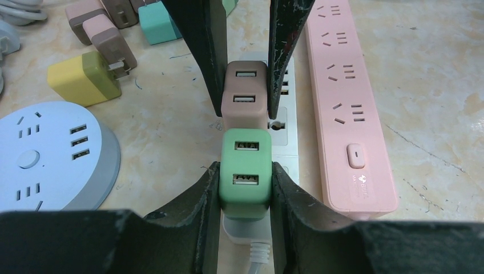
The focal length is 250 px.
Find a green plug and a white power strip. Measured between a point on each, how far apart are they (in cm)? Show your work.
Green plug: at (246, 162), depth ≈ 12.1 cm
White power strip: at (61, 156), depth ≈ 18.1 cm
Gap in the image plane ≈ 13.7 cm
Depth gap = 18.1 - 12.1 = 6.0 cm
Total distance = √(gap in the image plane² + depth gap²) = √(13.7² + 6.0²) = 15.0 cm
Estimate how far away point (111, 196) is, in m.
0.195
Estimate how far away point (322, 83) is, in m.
0.205
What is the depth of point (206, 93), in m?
0.241
